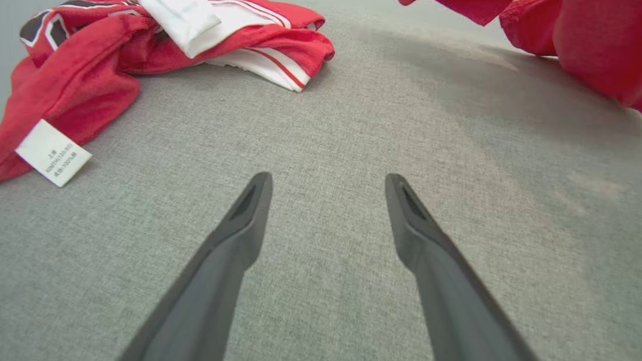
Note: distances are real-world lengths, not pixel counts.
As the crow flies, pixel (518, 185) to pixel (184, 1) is two hundred fifty-three millimetres.
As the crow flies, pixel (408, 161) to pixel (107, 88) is two hundred one millimetres.
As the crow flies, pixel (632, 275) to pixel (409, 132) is one hundred forty-eight millimetres.
